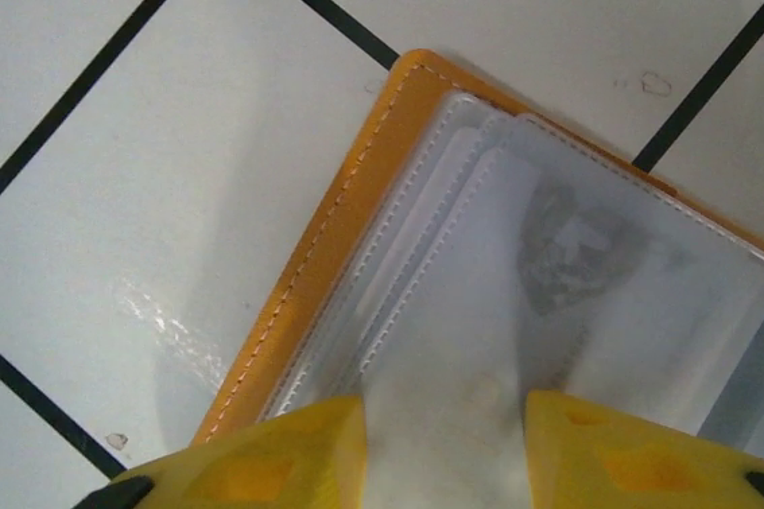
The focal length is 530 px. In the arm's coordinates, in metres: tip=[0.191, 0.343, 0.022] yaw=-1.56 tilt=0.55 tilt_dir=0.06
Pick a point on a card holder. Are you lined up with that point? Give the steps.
Card holder: pixel (337, 233)
Where the gripper would land: (442, 419)
Offset right in the image ≈ -0.021 m
Offset up in the image ≈ 0.034 m
Image right, in the arm's axes = (cos(yaw), sin(yaw)) = (cos(-1.56), sin(-1.56)) = (0.011, -1.000)
Image up, in the arm's axes = (-sin(yaw), cos(yaw)) = (1.000, 0.011)
Move = offset right × image right + offset up × image up = -0.021 × (0.011, -1.000) + 0.034 × (1.000, 0.011) = (0.034, 0.021) m
Target = tip + move = (0.191, 0.343) + (0.034, 0.021) = (0.225, 0.364) m
Length of the move = √(0.034² + 0.021²) = 0.040 m
Lined up (within 0.02 m)? 0.040 ≥ 0.02, so no
